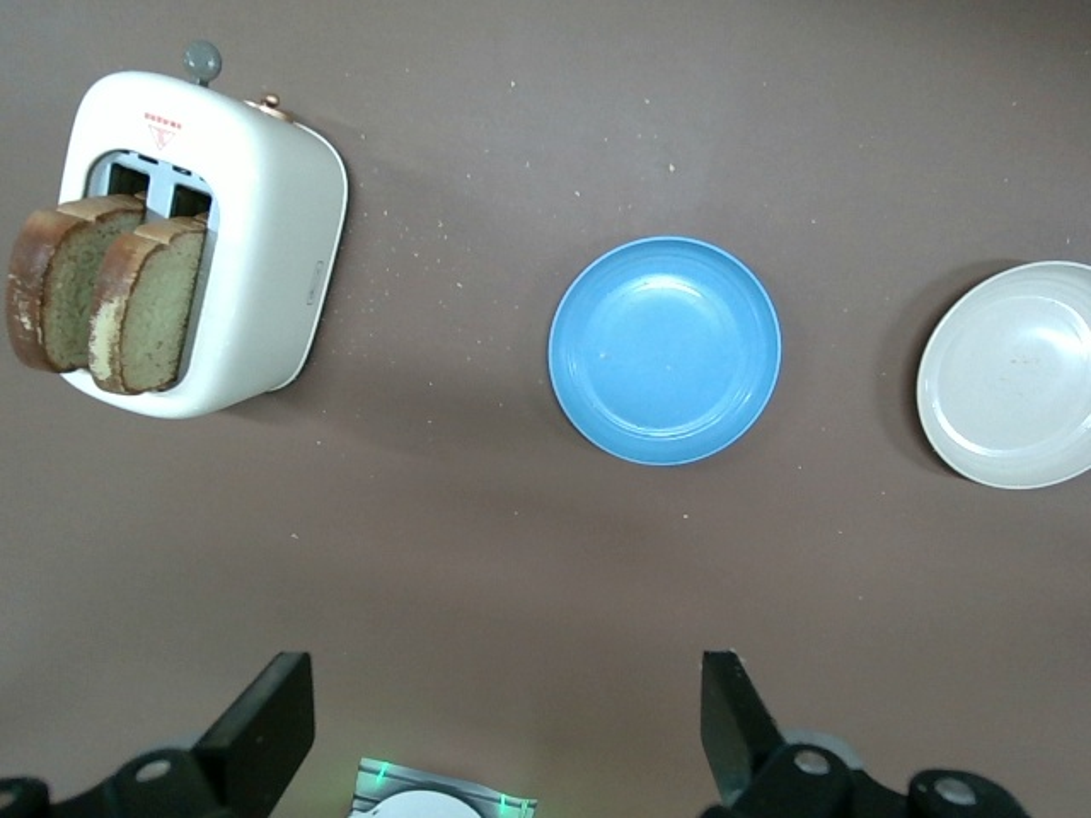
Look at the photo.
What's the blue plate at (665, 350)'s width? Roughly is fine. Spell it out.
twenty centimetres
Need depth of the white toaster at (275, 205) from the camera. Roughly is fine. Spell it out.
forty-four centimetres
how far the beige plate at (1010, 377) from the blue plate at (665, 350)
Roughly is fine. Spell it out.
thirty centimetres
Give me the range from the camera to the beige plate at (1010, 377). Roughly is fine. Spell it out.
fifty-seven centimetres
